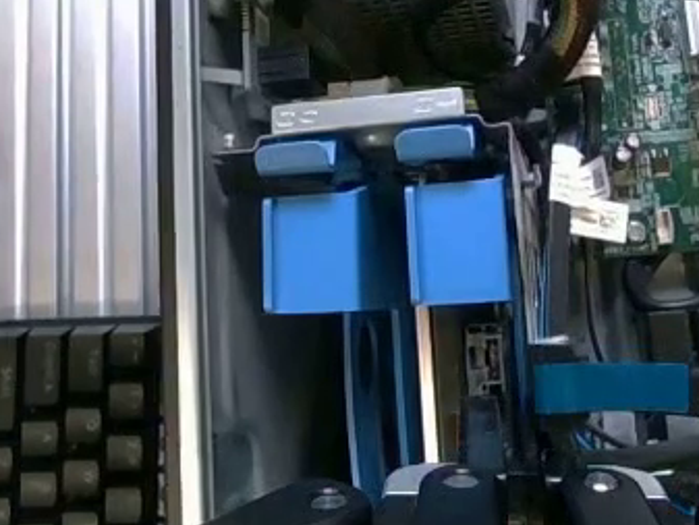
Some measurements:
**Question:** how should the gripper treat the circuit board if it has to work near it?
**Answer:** Keep the fingers off its components and touch it only by the edges, with the power off.

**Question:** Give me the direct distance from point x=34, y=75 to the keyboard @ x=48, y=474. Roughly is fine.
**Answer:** 7 inches

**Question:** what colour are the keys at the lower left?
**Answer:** They're black or dark grey.

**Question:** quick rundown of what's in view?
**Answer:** An open computer case with blue plastic drive holders, cables, white labels and a green circuit board, plus part of a keyboard, a ridged silvery surface and the gripper's fingers.

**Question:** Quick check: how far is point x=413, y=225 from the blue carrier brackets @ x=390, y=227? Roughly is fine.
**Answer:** 1 inch

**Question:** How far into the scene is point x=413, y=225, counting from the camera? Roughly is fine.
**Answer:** 7 inches

